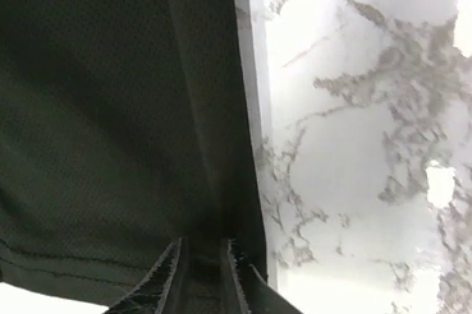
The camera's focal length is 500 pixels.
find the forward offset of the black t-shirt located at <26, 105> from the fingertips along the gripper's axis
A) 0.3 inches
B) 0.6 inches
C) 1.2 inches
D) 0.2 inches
C
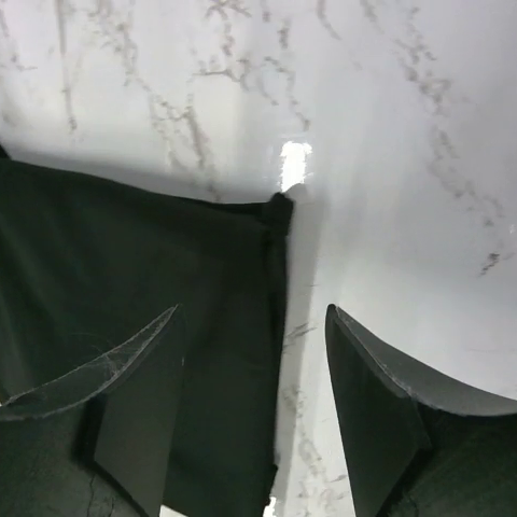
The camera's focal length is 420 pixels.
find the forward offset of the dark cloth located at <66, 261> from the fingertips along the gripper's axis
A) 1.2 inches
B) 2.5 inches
B
